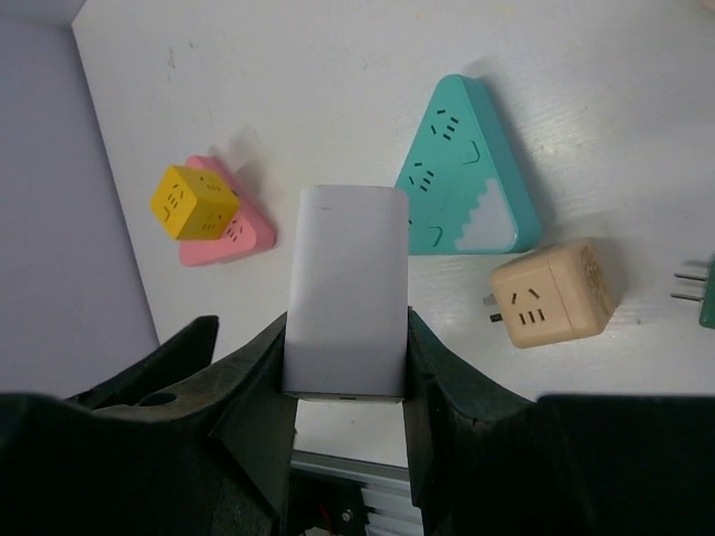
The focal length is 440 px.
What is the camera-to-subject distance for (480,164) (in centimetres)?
29.8

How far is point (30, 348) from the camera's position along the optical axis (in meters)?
0.610

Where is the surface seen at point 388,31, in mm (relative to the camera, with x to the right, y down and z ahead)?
(18, -196, 366)

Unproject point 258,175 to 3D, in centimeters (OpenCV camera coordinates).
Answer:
(-12.3, -10.3, 50.1)

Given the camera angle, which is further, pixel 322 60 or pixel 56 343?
pixel 56 343

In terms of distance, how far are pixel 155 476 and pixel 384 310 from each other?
67 millimetres

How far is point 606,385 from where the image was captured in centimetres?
31.5

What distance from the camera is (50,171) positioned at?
0.667 m

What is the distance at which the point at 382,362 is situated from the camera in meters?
0.109

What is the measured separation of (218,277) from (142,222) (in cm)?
20.6

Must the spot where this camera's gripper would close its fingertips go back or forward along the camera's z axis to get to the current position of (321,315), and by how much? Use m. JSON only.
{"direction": "back", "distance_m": 0.038}

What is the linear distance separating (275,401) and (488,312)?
283 millimetres

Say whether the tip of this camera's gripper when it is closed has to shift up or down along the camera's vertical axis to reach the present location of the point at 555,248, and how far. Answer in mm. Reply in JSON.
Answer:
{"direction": "up", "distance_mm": 30}

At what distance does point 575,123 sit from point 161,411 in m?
0.309

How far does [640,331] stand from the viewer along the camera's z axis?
294 millimetres

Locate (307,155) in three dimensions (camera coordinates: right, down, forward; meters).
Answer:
(-0.060, -0.113, 0.449)

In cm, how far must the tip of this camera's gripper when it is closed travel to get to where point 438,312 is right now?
25.1

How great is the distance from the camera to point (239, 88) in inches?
19.40

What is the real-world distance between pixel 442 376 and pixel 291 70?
1.393 feet

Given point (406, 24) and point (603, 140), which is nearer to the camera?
point (603, 140)

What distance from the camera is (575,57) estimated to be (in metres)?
0.287

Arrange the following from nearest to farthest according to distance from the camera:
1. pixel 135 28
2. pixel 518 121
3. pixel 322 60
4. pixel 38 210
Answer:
pixel 518 121, pixel 322 60, pixel 135 28, pixel 38 210

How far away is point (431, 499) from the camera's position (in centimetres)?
6.9

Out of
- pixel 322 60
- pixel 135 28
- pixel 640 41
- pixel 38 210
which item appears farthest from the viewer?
pixel 38 210

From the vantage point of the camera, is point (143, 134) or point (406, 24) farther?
point (143, 134)

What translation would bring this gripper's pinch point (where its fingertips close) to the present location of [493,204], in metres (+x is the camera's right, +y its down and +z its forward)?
(0.090, -0.059, 0.144)

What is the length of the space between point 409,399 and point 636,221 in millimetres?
248
